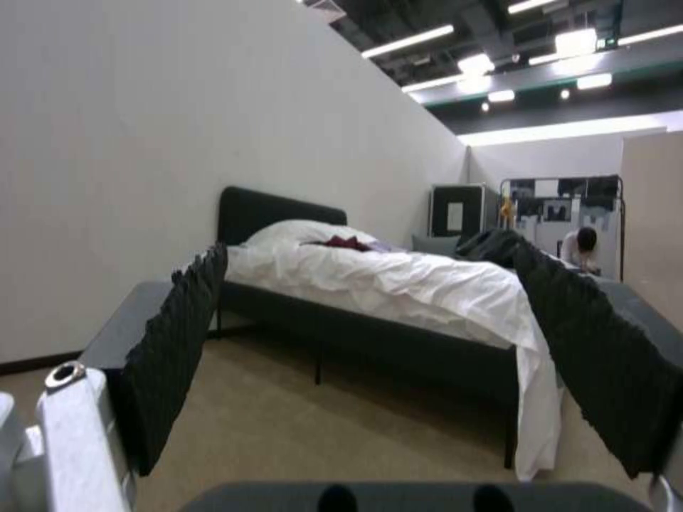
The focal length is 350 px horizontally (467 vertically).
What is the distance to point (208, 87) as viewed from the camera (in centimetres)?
244.5

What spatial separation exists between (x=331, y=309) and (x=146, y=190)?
51.40 inches

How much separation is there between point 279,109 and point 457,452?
2396 mm

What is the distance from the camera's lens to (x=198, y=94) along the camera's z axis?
239.9cm

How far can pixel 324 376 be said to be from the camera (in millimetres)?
2010

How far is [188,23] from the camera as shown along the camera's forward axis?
2.308 metres

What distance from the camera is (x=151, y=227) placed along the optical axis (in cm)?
218.7

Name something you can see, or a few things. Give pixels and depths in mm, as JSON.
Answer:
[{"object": "bed", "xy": [398, 291], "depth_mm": 1603}]

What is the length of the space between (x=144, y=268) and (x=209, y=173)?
0.656 meters

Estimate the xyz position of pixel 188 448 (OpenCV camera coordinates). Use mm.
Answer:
(-560, 526, 1262)

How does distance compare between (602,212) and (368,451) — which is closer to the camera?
(368,451)

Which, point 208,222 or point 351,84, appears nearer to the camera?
point 208,222

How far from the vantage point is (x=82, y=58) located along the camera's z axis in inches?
73.75

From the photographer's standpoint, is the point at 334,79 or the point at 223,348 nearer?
the point at 223,348

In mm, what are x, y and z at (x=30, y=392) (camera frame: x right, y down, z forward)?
(-1387, 458, 1547)

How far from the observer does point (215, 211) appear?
2516 mm

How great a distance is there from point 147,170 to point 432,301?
1.812 meters

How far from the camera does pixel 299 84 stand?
10.224ft
